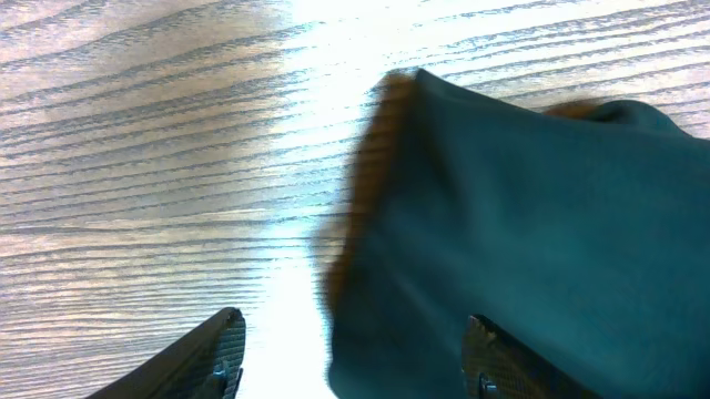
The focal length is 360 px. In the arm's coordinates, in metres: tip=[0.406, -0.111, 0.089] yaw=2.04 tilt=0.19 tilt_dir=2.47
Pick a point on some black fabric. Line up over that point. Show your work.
Black fabric: at (538, 228)
Spot straight below the gripper: (323, 197)
Offset right in the picture ≈ 0.113 m
Offset up in the picture ≈ -0.017 m
Picture right, in the arm's axes = (cos(yaw), sin(yaw)) = (cos(2.04), sin(2.04)) = (-0.452, 0.892)
Picture up, in the arm's axes = (-sin(yaw), cos(yaw)) = (-0.892, -0.452)
Move = offset right × picture right + offset up × picture up = 0.113 × (-0.452, 0.892) + (-0.017) × (-0.892, -0.452) = (-0.036, 0.108) m
Target = tip + move = (0.406, -0.111) + (-0.036, 0.108) = (0.370, -0.003) m
Distance to move = √((-0.036)² + 0.108²) = 0.114 m
Lined up already (within 0.02 m)? 0.114 ≥ 0.02, so no
